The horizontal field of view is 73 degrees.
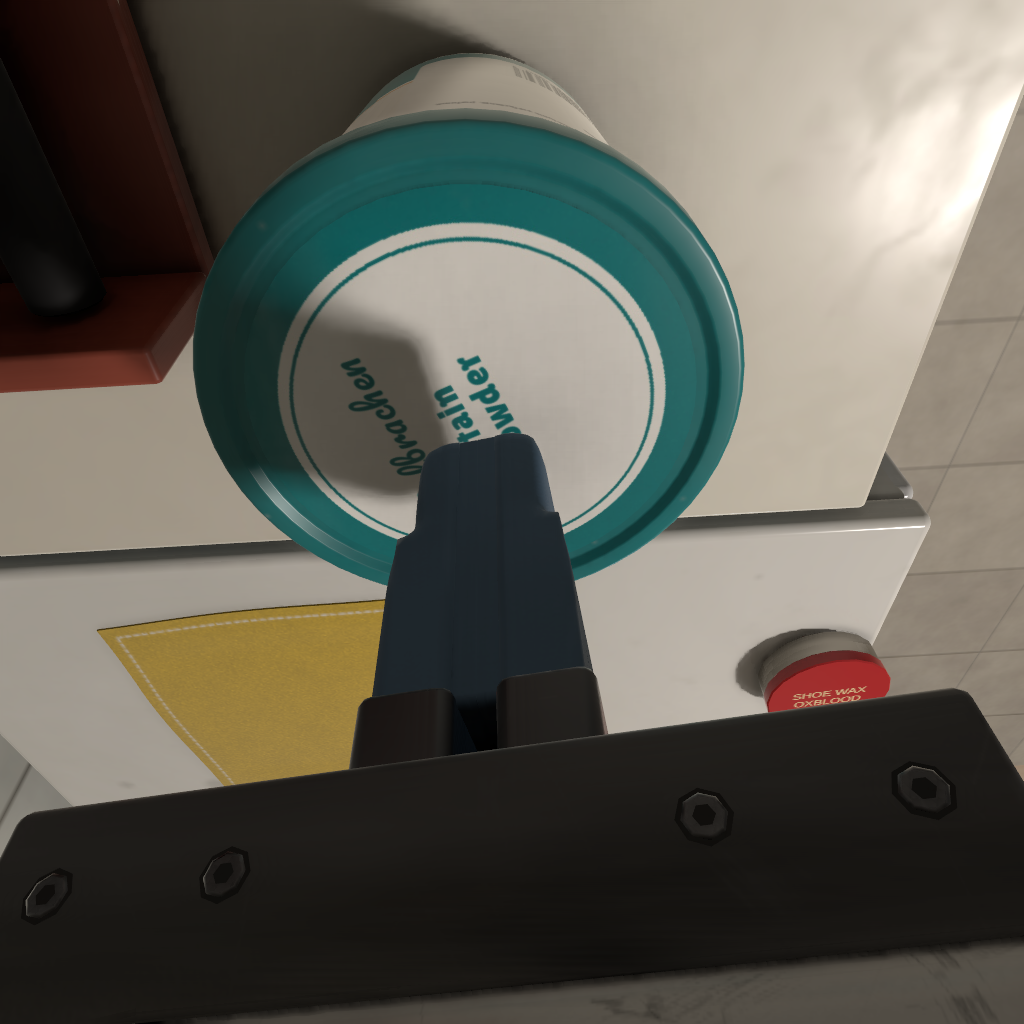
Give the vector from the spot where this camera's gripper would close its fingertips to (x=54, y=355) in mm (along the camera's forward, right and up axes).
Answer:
(62, -125, 45)

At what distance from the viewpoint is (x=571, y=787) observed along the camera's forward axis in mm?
63

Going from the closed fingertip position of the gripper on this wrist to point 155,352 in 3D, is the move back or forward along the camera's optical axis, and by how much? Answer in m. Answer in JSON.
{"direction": "forward", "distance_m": 0.065}

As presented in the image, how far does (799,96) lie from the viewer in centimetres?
21.8

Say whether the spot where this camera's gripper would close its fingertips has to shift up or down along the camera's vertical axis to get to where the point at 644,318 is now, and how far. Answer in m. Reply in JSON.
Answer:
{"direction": "up", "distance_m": 0.037}

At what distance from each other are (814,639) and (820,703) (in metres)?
0.04

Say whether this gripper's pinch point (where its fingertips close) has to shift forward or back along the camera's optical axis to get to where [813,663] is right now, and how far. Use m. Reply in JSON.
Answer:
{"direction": "forward", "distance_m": 0.271}

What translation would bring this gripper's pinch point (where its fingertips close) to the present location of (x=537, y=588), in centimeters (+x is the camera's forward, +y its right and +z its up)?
(-4.2, 0.6, -0.9)

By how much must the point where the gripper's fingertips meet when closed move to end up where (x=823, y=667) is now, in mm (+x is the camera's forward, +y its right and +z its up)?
(271, 183, -89)

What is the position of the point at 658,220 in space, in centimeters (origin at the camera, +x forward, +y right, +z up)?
(11.6, 2.5, 4.9)

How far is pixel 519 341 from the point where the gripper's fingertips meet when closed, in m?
0.03

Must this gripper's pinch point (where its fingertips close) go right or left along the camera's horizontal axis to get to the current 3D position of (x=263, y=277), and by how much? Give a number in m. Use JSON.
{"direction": "left", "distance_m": 0.042}

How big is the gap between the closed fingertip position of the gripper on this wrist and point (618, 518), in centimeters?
4.2

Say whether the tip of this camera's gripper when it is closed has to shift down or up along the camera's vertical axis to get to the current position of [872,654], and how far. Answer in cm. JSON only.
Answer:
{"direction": "down", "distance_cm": 8.4}

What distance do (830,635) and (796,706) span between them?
0.168 feet

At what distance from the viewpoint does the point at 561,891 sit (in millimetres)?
56

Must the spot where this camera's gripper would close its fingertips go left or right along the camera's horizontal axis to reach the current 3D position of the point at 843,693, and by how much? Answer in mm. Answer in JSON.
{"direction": "right", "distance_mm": 204}

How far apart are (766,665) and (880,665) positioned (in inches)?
2.48

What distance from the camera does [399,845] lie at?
6.2cm

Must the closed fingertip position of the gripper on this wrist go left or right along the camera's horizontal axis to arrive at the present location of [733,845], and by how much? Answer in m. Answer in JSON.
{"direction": "right", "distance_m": 0.020}
